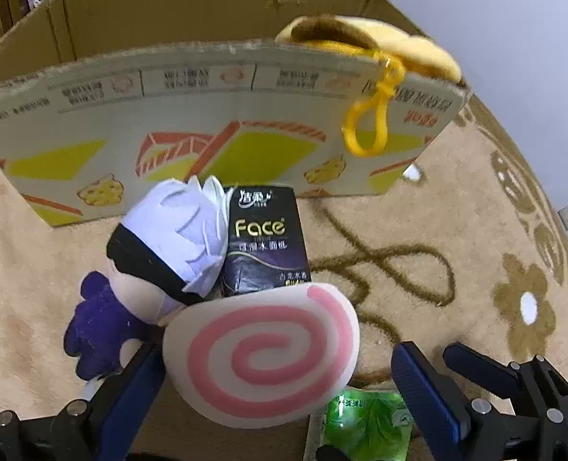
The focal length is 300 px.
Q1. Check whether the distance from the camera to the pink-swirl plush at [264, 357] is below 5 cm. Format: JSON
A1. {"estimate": false}

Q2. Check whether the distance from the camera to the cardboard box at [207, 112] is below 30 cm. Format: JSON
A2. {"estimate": true}

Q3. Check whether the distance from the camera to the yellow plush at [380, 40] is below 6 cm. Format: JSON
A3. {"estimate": false}

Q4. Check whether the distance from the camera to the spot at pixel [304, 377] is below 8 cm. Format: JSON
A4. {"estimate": false}

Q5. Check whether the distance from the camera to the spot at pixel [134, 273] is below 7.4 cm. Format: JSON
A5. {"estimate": false}

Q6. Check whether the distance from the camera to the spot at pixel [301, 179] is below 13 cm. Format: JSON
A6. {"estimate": false}

